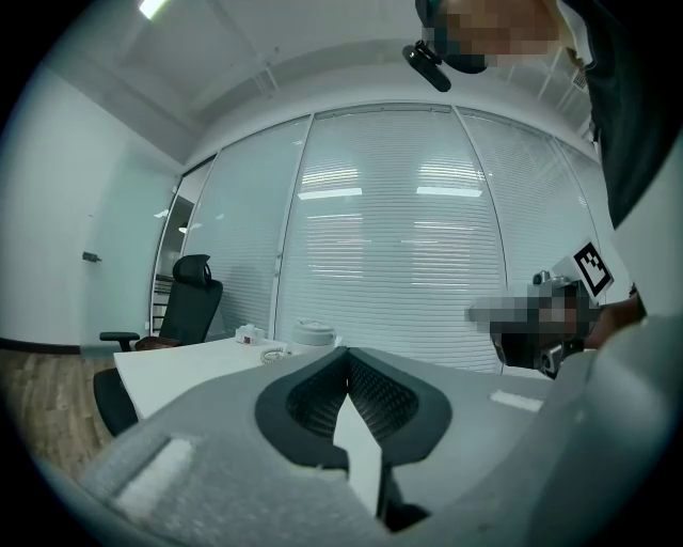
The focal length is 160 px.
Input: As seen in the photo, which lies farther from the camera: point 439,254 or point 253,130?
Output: point 253,130
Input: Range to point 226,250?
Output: 89.4 centimetres
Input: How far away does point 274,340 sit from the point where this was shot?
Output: 71.9 centimetres
